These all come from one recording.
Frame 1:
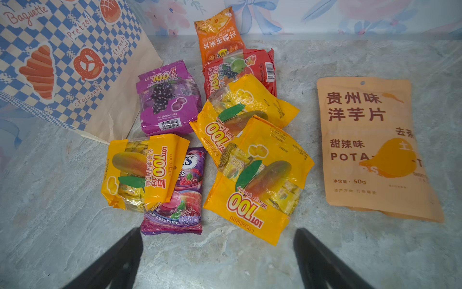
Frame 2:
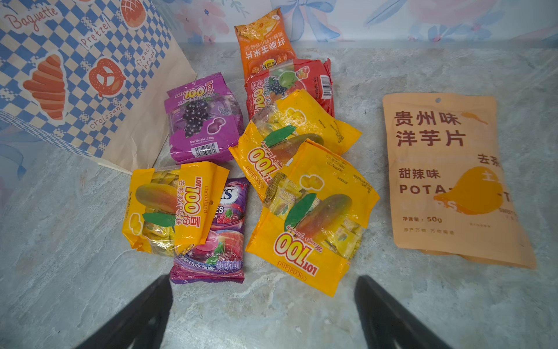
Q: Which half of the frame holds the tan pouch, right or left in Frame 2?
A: Right
